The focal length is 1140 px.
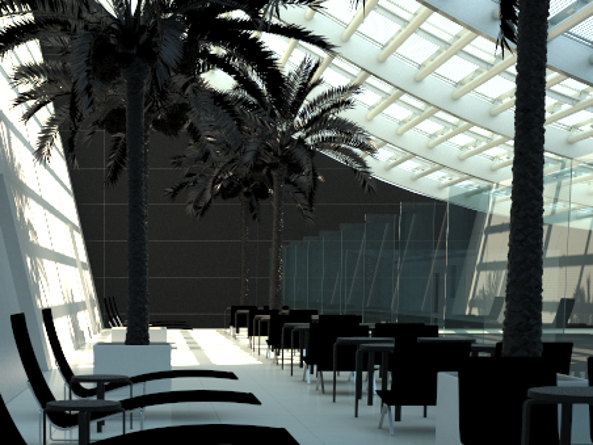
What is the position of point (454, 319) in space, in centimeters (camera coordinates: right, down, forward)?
(199, 124, 1489)

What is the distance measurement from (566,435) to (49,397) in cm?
449

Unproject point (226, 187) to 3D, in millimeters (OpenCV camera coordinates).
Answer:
(-2195, -1078, 36387)

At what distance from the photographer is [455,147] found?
3428 cm

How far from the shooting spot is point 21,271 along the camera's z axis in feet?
61.0

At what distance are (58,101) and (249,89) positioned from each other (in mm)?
24247

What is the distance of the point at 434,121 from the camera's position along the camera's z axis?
31.1 m

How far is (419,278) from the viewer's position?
17.8m

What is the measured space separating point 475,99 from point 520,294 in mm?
18814

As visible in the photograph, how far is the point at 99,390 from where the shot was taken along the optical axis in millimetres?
10597

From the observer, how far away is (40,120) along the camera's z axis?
30751 mm

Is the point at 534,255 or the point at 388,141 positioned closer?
the point at 534,255

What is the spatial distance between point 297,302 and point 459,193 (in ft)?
56.1

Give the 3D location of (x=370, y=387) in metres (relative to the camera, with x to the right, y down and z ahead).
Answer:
(0.88, 1.93, 13.55)

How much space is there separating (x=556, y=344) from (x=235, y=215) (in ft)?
96.6

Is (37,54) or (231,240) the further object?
(231,240)

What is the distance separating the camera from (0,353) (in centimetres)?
1364

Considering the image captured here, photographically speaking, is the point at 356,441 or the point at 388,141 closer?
the point at 356,441

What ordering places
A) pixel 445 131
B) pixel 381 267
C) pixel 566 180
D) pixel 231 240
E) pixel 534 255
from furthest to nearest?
pixel 231 240 → pixel 445 131 → pixel 381 267 → pixel 566 180 → pixel 534 255

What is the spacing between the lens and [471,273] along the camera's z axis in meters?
14.9

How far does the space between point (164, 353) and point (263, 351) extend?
10.9 meters

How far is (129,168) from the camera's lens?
49.6ft

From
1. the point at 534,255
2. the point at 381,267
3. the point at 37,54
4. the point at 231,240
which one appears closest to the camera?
the point at 534,255
